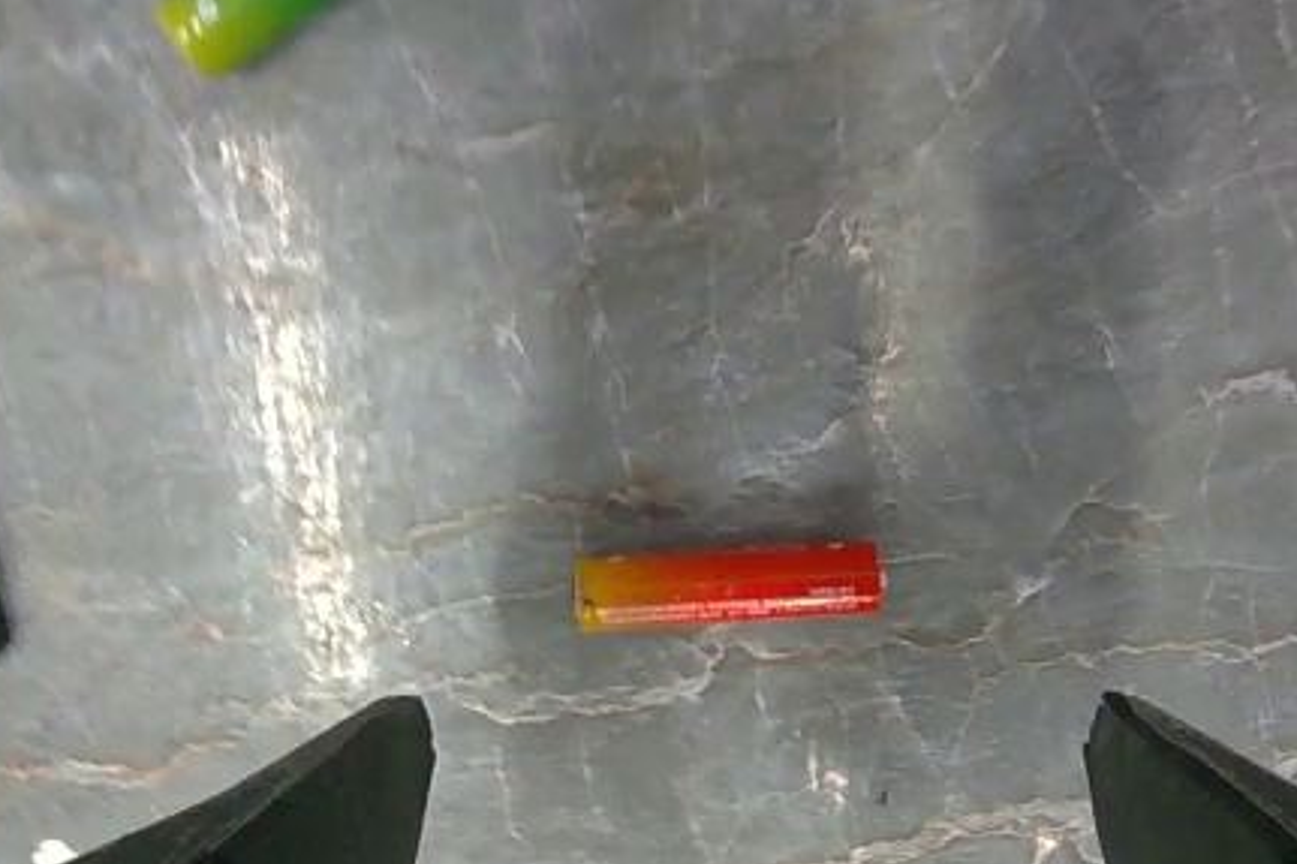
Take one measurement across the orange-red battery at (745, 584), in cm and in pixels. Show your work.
True size: about 4.2 cm
Edge pixels: (575, 595), (881, 577)
Size in the image = sqrt((881 - 575)^2 + (595 - 577)^2) = 307 px
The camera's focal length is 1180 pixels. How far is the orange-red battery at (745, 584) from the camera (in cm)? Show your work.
Depth = focal length * true size / size in the image = 1180 * 4.2 / 307 = 16.1 cm
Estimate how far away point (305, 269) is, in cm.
15.3
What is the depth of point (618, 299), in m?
0.156
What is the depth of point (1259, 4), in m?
0.146
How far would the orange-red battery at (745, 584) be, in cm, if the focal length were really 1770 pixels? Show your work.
Depth = focal length * true size / size in the image = 1770 * 4.2 / 307 = 24.2 cm
